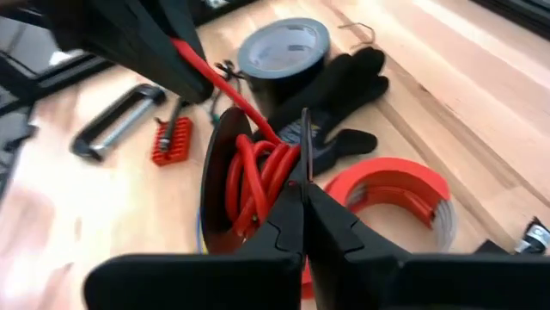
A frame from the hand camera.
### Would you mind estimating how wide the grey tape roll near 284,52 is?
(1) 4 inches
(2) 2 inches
(1) 4 inches

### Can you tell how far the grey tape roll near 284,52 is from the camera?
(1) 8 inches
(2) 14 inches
(2) 14 inches

